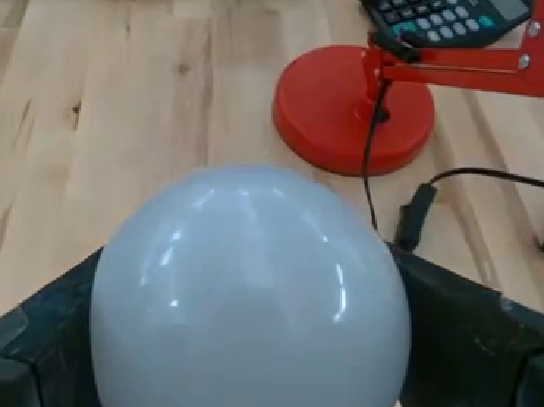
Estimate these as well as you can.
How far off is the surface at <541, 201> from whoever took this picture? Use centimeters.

44.2 cm

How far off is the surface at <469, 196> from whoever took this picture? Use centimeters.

43.8 cm

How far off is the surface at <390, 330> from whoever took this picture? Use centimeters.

8.0 cm

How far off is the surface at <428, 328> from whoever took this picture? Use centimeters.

8.2 cm

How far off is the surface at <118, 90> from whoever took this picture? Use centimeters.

46.9 cm

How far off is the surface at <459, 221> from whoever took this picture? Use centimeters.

42.4 cm

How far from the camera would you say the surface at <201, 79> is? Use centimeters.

48.6 cm

